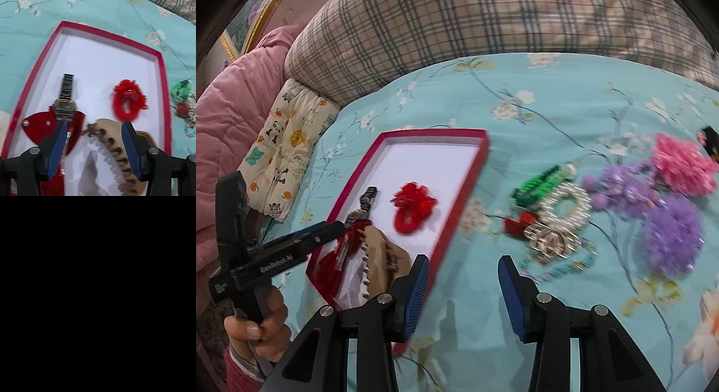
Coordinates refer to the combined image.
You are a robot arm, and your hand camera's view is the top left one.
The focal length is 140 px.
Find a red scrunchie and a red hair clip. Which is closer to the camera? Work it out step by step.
Red scrunchie: pixel (128, 101), depth: about 20.6 cm
Red hair clip: pixel (39, 124), depth: about 15.9 cm
Comparison: 15.9 < 20.6
Answer: red hair clip
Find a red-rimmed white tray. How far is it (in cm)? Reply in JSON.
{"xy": [163, 84], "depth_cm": 22.8}
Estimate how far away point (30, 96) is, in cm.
17.6
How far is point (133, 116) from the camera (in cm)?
19.8
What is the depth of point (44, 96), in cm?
18.6
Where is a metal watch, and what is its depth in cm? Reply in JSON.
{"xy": [65, 101], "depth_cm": 17.5}
